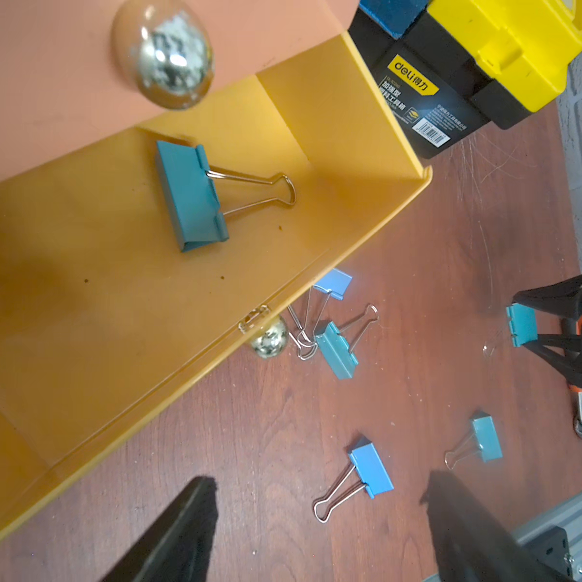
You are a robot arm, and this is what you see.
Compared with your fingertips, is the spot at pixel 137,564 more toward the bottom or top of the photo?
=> The spot at pixel 137,564 is nearer the bottom of the photo than the fingertips.
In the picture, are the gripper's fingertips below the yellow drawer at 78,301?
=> Yes.
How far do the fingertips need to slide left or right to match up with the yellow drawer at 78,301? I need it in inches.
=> Estimate: 4.7 inches to the left.
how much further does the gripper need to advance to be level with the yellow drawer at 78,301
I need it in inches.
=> 3.1 inches or so.
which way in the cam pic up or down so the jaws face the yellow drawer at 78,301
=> Up, as the camera sees it.
